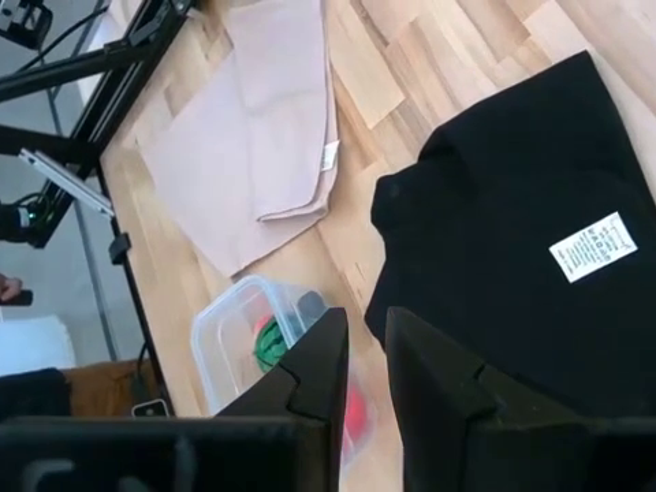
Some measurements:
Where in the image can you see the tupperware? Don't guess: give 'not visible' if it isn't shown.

(224,328)

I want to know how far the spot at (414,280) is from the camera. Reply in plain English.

Relative to the camera, the spot at (414,280) sits at a depth of 33.9 centimeters.

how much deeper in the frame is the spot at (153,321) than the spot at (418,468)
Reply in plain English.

The additional distance from the camera to the spot at (153,321), beyond the spot at (418,468), is 52.5 centimeters.

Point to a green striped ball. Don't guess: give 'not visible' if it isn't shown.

(268,340)

